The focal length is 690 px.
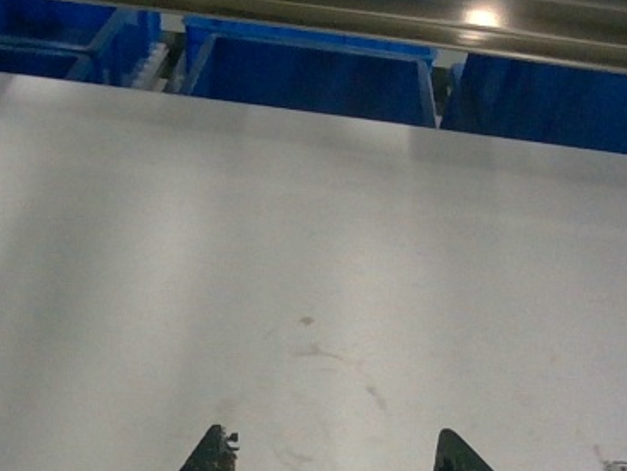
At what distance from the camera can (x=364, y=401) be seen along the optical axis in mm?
315

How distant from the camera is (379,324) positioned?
0.349 meters

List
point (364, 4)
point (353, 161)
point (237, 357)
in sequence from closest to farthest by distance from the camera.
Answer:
point (237, 357)
point (364, 4)
point (353, 161)

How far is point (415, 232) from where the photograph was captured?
40.0cm

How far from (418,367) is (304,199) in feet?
0.411

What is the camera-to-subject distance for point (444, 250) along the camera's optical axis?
39.2 centimetres

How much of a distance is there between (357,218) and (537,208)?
11.4 centimetres

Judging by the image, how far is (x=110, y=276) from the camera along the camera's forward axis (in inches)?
13.69

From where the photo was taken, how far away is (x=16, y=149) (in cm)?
40.6

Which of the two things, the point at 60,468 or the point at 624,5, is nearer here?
the point at 60,468

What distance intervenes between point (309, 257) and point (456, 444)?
0.285m

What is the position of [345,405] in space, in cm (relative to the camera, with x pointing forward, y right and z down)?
(31.3, 1.4, 7.8)

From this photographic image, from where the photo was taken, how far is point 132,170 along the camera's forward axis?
0.405 meters

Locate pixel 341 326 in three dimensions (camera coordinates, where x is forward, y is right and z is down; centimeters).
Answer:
(34.5, 1.4, 4.6)

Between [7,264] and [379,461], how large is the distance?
210mm

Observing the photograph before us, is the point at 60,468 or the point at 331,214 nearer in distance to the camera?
the point at 60,468

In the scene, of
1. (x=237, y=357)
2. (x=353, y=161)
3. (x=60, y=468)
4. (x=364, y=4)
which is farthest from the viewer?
(x=353, y=161)

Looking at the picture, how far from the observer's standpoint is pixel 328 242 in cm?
38.4

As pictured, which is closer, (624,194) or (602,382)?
(602,382)

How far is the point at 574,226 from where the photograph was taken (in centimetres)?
42.2

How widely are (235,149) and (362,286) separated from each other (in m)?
0.126

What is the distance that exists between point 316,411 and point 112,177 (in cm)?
18.8

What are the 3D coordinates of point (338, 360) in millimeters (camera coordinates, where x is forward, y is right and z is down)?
(330, 12, 61)
